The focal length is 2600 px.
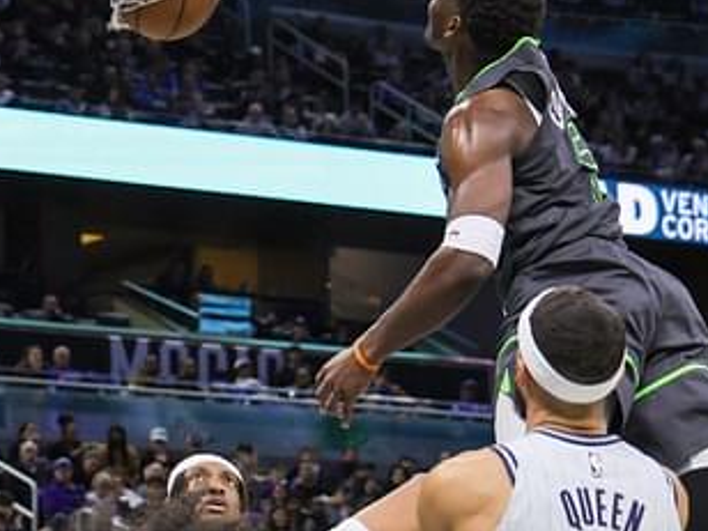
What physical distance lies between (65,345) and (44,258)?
615 centimetres

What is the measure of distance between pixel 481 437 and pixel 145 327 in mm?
4778

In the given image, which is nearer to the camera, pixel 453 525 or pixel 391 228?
pixel 453 525

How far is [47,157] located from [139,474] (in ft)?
25.2

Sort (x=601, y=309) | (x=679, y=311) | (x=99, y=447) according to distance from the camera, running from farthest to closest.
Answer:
(x=99, y=447) → (x=679, y=311) → (x=601, y=309)

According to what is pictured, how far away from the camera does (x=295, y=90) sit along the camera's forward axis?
3136cm

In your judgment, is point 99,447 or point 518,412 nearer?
point 518,412

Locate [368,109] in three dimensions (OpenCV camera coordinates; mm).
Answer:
(187, -1956, 32563)

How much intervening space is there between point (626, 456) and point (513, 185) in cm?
100

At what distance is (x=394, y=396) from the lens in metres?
26.2

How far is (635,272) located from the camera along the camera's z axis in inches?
239

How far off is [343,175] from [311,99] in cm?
177

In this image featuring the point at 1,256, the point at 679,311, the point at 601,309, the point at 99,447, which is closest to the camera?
the point at 601,309

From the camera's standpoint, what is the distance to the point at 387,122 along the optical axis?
107 feet

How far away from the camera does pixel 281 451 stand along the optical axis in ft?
80.6

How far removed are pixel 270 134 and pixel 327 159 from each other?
77 cm

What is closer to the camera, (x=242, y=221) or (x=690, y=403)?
(x=690, y=403)

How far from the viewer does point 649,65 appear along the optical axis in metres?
36.2

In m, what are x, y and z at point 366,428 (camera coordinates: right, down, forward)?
(0.12, 1.57, 25.06)

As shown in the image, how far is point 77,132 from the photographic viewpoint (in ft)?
93.0

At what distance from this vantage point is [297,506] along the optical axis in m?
19.9

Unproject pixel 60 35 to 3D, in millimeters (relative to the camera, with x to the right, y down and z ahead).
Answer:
(-3414, -2677, 30266)

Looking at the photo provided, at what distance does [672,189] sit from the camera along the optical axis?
31836mm
